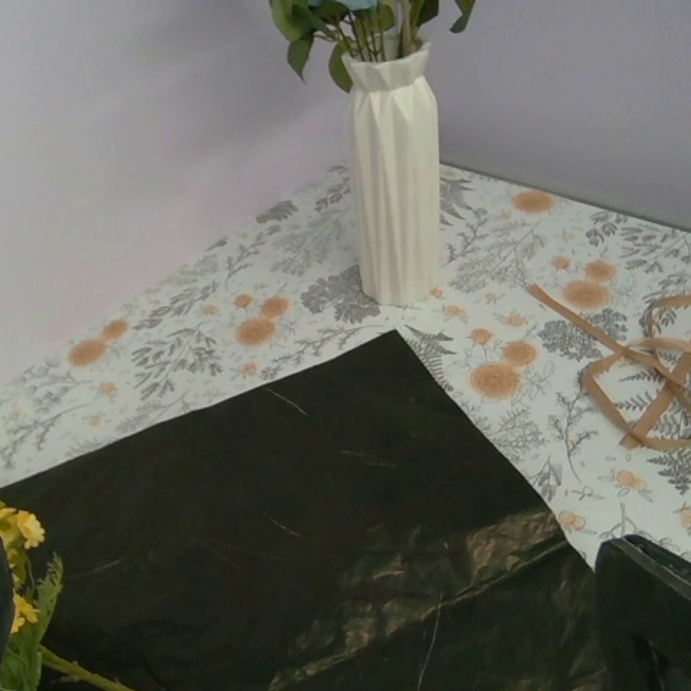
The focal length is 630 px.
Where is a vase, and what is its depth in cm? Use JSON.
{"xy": [393, 104], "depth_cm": 49.7}
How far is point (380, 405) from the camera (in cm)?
53.6
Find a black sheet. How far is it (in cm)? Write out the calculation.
Location: (308, 543)
Edges: (38, 512), (550, 512)
Size in pixels = 550 - 38 = 512 px
True size ≈ 39.7 cm
Distance = focal length · true size / size in pixels = 630 · 39.7 / 512 = 48.8 cm
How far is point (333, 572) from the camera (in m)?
0.434
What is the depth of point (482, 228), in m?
0.706
